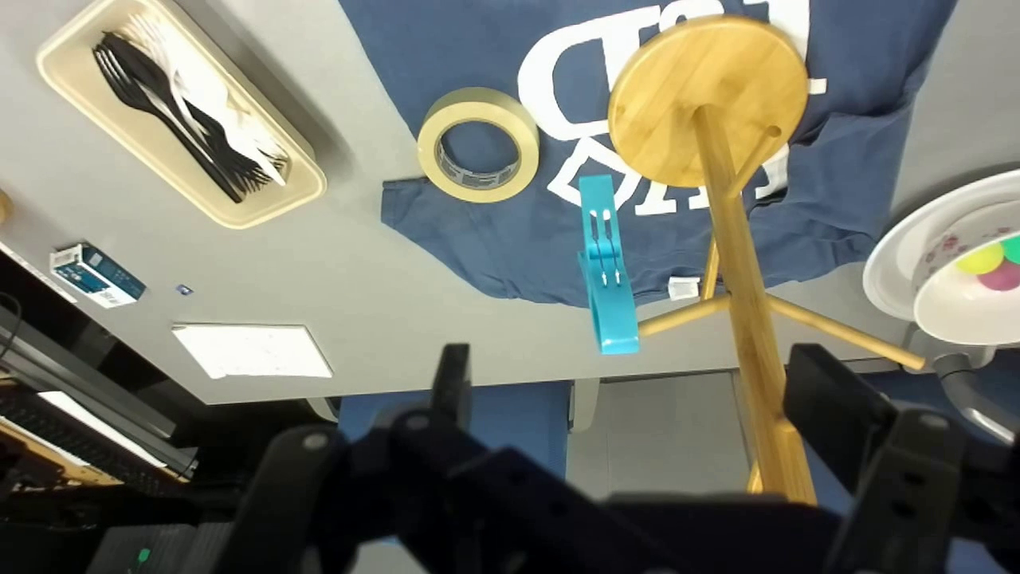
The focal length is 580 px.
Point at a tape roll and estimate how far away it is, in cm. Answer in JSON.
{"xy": [472, 104], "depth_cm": 50.4}
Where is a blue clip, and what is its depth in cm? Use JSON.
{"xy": [610, 296], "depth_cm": 36.0}
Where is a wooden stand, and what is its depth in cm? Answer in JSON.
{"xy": [710, 92], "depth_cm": 48.2}
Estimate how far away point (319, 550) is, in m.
0.09
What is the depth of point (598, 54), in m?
0.48
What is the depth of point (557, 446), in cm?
100.3
